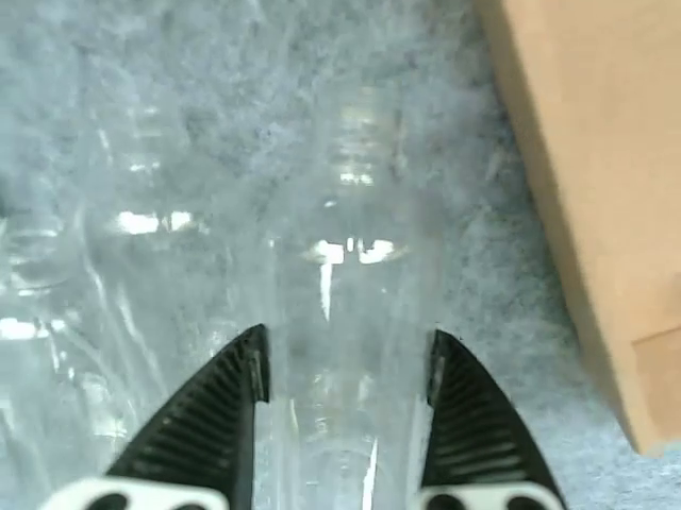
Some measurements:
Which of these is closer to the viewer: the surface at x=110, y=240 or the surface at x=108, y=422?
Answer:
The surface at x=110, y=240
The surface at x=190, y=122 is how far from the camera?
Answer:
12 cm
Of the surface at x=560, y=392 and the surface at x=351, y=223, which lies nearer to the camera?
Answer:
The surface at x=351, y=223
